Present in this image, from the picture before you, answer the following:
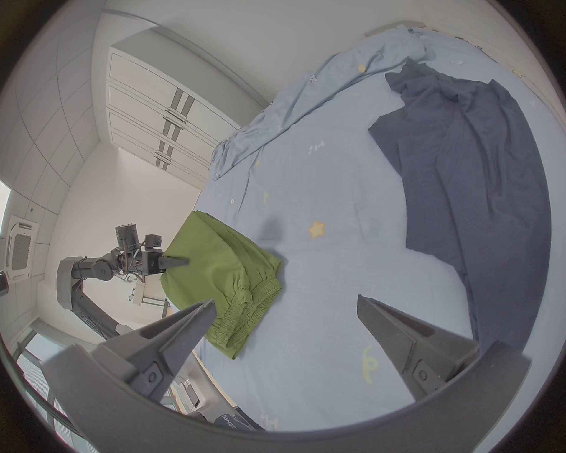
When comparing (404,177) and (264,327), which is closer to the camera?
(404,177)

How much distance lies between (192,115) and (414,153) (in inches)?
63.45

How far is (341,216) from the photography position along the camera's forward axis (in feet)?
0.835

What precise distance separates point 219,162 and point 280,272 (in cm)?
102.6

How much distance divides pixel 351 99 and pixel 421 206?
0.409 meters

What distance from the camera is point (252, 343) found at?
0.895ft

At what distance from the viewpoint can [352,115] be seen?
1.072 feet

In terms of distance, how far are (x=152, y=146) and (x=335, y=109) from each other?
86.41 inches

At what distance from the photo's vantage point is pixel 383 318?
2.37 inches

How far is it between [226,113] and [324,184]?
1.283m

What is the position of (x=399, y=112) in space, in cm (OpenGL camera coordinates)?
(24.5, 23.9, -22.0)

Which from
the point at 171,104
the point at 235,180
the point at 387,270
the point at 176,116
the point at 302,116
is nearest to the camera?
the point at 387,270

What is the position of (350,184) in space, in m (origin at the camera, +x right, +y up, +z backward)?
(0.128, 0.079, -0.266)

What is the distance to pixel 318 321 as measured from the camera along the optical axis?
0.210m

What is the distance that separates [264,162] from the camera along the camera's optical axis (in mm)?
562

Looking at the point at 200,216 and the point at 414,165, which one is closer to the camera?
the point at 414,165

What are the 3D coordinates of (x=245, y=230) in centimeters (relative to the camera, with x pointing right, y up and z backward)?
(-11.2, -1.2, -45.7)

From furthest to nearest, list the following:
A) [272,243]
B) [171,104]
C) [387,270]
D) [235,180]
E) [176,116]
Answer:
1. [176,116]
2. [171,104]
3. [235,180]
4. [272,243]
5. [387,270]

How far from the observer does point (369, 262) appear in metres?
0.195

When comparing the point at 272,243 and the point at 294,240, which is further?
the point at 272,243

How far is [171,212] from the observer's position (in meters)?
2.582

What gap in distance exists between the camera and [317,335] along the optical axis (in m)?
0.200

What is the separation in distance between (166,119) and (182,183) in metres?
1.322
